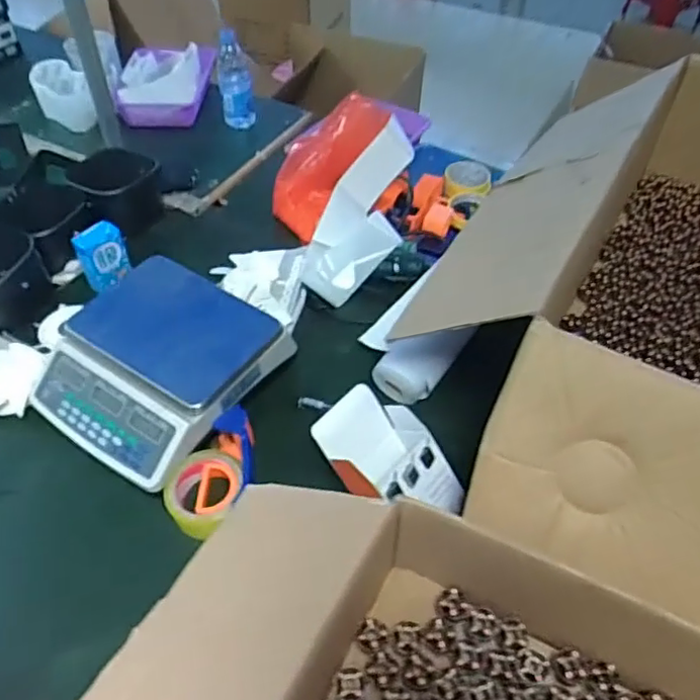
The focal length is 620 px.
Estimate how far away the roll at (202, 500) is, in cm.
77.9
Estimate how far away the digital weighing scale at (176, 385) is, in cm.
85.7
